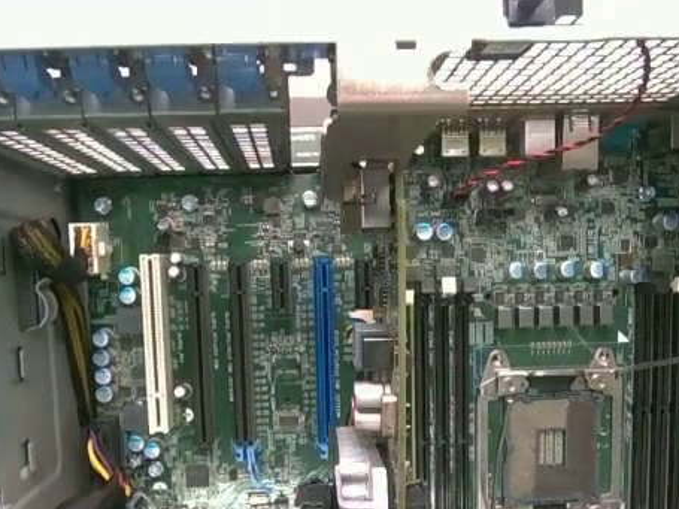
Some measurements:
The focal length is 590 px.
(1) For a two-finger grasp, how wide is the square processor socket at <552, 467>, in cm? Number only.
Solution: 4.7
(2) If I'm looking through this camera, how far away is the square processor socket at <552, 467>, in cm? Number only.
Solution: 30.4
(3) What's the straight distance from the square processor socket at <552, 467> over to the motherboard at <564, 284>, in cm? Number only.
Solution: 9.5
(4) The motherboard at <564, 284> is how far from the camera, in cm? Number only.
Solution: 29.8
